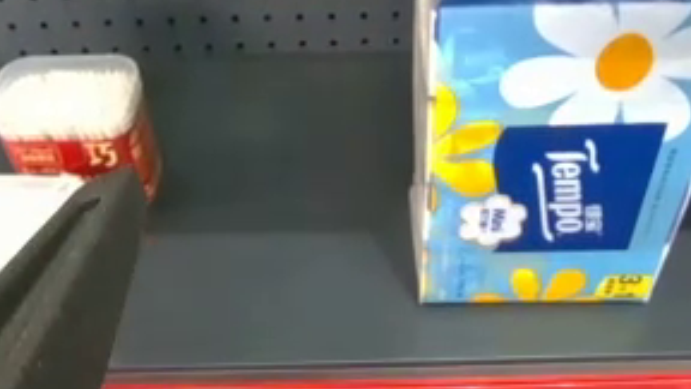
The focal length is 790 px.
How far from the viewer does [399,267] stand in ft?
1.57

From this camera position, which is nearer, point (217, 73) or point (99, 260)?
point (99, 260)

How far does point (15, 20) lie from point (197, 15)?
139mm

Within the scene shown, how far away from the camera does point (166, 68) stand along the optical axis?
62.8 centimetres

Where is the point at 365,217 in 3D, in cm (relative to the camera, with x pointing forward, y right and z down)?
(50.8, 1.5, 1.5)

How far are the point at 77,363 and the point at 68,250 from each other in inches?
0.59

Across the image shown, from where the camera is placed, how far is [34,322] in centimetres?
9.2

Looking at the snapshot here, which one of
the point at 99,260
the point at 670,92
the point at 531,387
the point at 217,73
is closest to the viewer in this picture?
the point at 99,260

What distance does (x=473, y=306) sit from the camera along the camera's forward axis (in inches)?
17.99

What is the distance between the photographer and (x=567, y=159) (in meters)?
0.37

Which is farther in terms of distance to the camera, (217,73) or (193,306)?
(217,73)

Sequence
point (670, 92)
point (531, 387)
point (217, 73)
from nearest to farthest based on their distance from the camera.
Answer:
point (670, 92)
point (531, 387)
point (217, 73)

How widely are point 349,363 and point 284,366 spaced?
3.6 centimetres

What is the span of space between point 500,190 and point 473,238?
36 millimetres

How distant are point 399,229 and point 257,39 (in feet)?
0.69

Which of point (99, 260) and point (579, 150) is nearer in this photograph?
point (99, 260)

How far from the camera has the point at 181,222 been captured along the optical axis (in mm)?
514

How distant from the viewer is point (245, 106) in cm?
58.9

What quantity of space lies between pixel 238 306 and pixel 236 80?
210 millimetres

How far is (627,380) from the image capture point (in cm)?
42.5

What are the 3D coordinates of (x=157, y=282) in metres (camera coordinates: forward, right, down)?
(0.480, -0.111, 0.053)

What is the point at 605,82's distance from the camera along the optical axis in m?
0.34

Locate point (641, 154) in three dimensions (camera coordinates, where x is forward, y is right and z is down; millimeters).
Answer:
(367, 140, -19)
